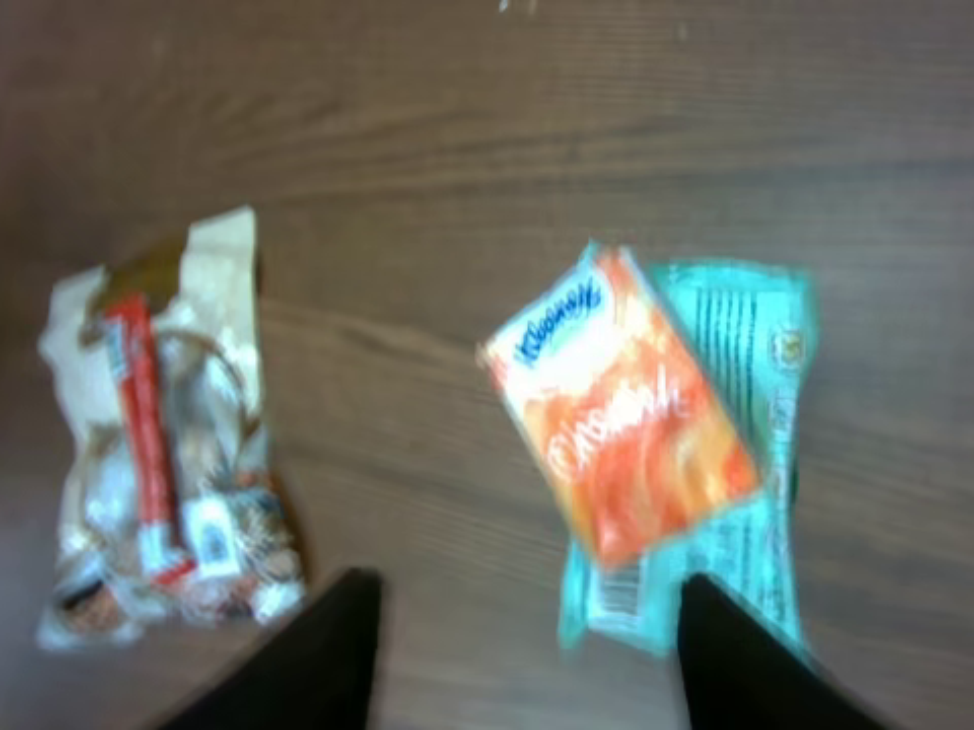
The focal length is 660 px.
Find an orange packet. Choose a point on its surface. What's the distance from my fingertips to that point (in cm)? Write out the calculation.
Where the fingertips would meet: at (532, 603), depth ≈ 9.5 cm
Orange packet: at (642, 455), depth ≈ 17.3 cm
Forward = object depth - fingertip depth = 17.3 - 9.5 = 7.8 cm
Right of the fingertips ≈ 2.9 cm
Down from the fingertips ≈ -1.0 cm
Total distance = √(forward² + right² + down²) = √(7.8² + 2.9² + (-1.0)²) = 8.4 cm
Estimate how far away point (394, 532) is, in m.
0.343
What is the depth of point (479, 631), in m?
0.325
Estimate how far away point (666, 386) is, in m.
0.172
